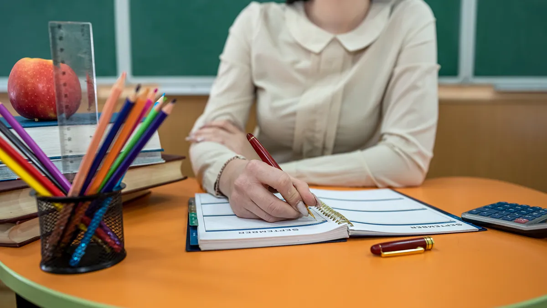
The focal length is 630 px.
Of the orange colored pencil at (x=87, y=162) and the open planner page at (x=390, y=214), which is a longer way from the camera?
The open planner page lies farther out.
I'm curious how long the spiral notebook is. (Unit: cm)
It's 31 cm long.
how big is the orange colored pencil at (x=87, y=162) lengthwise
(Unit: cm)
Best guess, 16 cm.
